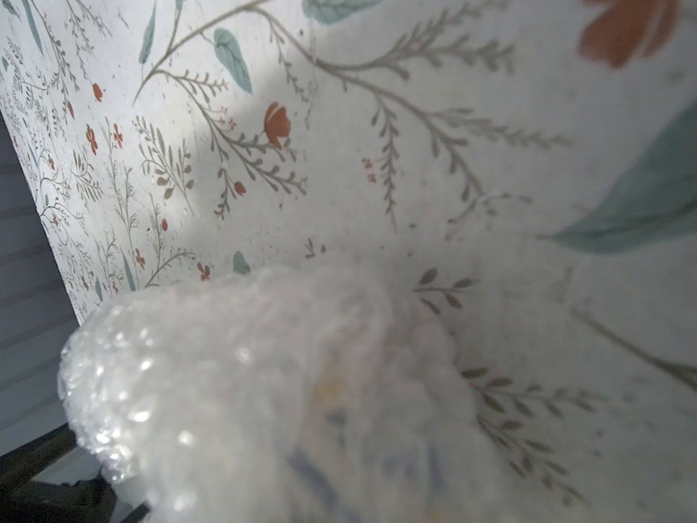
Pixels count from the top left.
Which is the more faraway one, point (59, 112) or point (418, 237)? point (59, 112)
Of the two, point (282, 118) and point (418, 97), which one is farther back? point (282, 118)
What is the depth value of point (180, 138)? roughly 0.131m
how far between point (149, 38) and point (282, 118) roughly 0.081m
